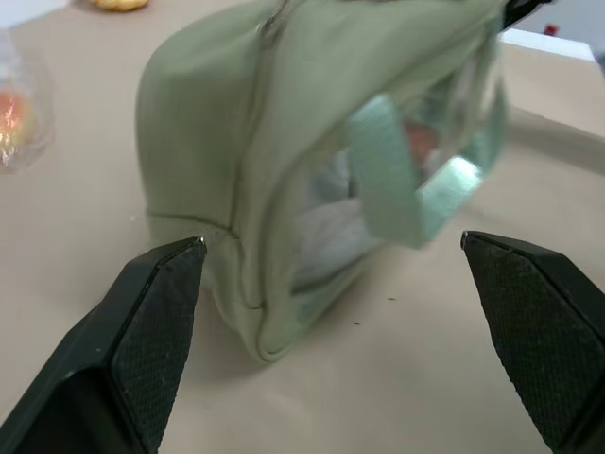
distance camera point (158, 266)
0.07 metres or so.
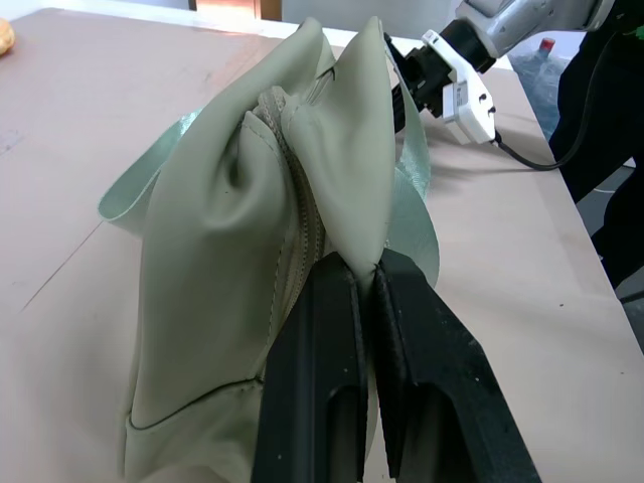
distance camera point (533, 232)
0.34 metres or so.
